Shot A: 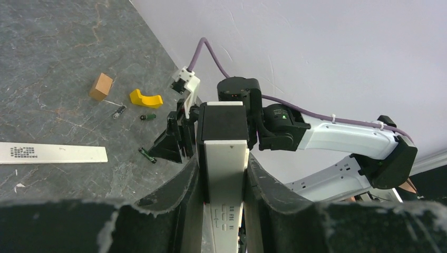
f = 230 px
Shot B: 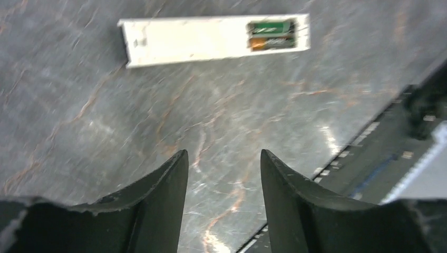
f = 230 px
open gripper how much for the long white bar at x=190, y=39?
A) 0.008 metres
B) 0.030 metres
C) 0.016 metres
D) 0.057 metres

B

